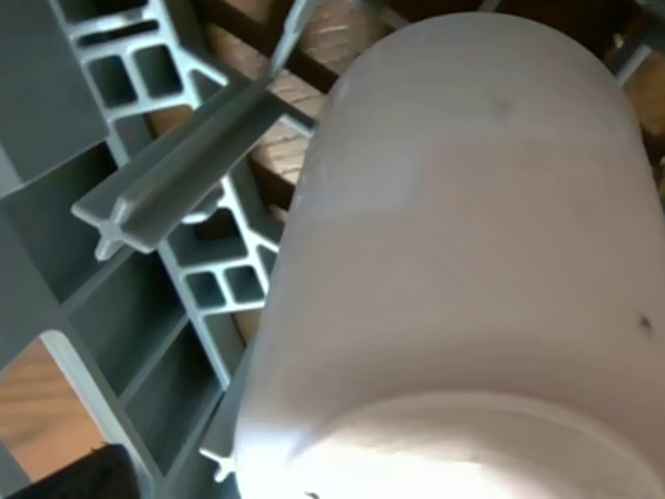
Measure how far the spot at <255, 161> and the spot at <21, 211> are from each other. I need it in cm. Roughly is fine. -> 7
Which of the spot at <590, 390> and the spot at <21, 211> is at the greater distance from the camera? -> spot at <21, 211>
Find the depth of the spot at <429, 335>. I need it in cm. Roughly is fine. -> 6
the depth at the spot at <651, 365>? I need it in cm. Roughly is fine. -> 6
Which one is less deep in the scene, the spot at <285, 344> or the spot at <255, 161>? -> spot at <285, 344>
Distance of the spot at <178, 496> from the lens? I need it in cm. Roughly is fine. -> 19
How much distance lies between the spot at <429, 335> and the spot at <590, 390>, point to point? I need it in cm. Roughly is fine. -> 2
